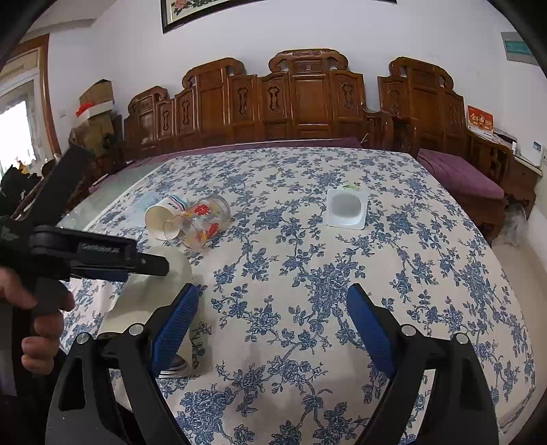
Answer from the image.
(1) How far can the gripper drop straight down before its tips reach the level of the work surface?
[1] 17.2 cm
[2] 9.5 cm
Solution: [2] 9.5 cm
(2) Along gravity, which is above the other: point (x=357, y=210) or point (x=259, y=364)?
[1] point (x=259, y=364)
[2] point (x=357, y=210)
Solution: [2] point (x=357, y=210)
